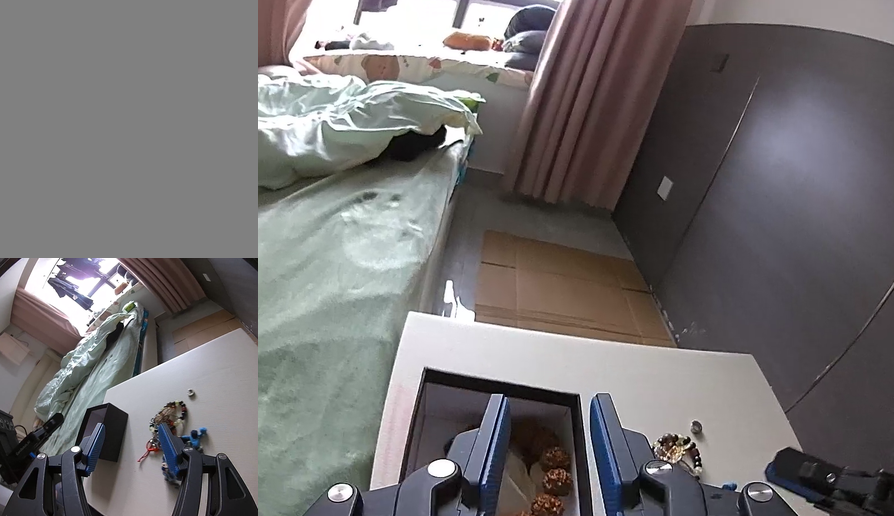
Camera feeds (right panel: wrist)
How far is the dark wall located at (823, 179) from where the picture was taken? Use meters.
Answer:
Approximately 0.672 meters.
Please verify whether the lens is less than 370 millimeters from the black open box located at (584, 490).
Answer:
yes
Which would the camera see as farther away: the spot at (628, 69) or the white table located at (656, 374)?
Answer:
The spot at (628, 69) is further away.
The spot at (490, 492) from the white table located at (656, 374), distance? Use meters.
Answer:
Around 0.292 meters.
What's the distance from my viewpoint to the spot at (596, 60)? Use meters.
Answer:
Looks like 1.330 meters.
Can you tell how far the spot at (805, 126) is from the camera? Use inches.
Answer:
Around 29.0 inches.
